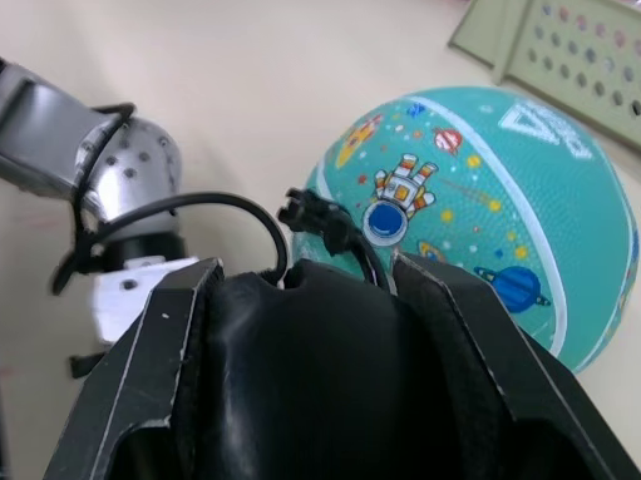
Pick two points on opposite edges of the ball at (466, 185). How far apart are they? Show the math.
Actual span ~ 15.2 cm
Opposite edges: (354, 124), (634, 278)
Span in pixels = sqrt((634 - 354)**2 + (278 - 124)**2) = 320 px
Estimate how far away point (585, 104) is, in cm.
47.7
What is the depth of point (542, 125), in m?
0.220
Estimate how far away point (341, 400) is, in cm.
6.8
